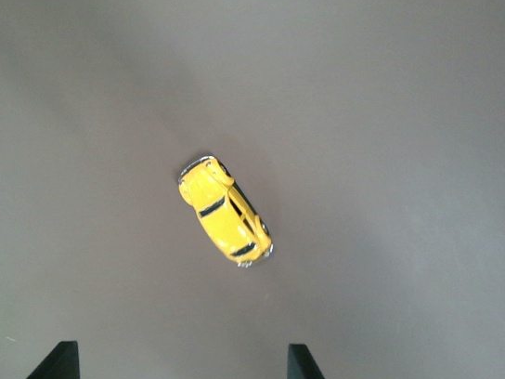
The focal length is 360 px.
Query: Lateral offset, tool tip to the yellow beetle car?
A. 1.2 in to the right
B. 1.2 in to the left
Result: A.
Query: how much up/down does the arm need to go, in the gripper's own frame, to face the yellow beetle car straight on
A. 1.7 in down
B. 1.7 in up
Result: B.
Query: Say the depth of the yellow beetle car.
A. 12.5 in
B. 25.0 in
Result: A.
